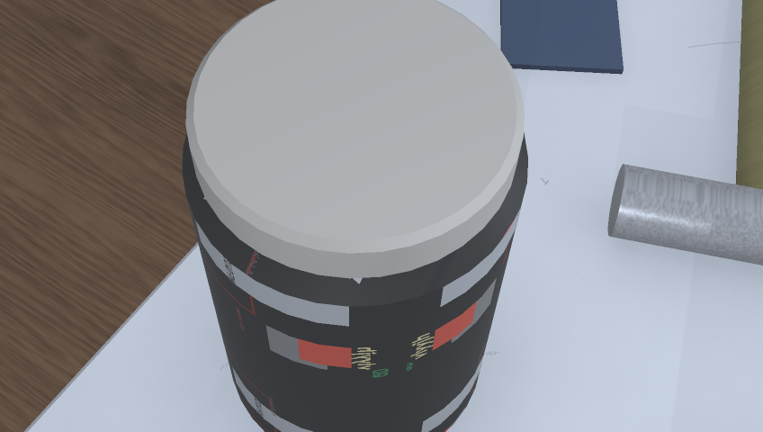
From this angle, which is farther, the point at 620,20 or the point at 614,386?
the point at 620,20

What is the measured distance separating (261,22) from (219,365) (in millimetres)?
142

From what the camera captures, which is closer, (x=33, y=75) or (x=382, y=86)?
(x=382, y=86)

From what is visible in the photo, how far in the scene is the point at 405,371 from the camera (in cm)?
26.7

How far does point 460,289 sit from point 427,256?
2.0 centimetres

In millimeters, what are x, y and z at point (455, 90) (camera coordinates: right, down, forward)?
(17, -29, 240)

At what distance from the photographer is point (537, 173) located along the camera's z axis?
0.394 m

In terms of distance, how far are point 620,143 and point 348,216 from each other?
20.9 centimetres

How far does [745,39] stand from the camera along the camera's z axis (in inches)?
16.18

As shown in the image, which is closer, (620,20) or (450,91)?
(450,91)

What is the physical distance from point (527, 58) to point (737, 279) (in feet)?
0.398

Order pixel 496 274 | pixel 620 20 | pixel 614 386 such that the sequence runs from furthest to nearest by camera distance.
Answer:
pixel 620 20 > pixel 614 386 > pixel 496 274

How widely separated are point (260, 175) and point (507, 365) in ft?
0.511

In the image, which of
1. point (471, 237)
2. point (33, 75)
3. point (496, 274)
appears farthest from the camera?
point (33, 75)

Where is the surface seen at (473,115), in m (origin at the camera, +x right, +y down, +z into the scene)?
(0.021, -0.023, 0.236)

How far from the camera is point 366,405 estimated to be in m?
0.282

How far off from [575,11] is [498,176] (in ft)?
0.750

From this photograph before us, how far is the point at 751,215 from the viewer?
356 mm

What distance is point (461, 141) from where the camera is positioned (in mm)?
232

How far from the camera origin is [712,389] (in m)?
0.349

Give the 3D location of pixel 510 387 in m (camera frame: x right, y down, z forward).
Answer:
(0.043, 0.058, 0.348)

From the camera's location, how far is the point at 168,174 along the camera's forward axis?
49.01 inches

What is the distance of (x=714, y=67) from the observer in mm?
424
